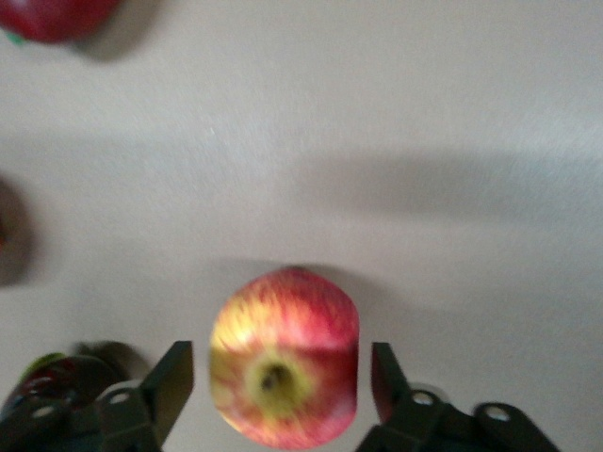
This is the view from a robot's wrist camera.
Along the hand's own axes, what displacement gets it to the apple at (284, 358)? Travel 0.3 centimetres to the right, 1.7 centimetres up and 2.7 centimetres back.
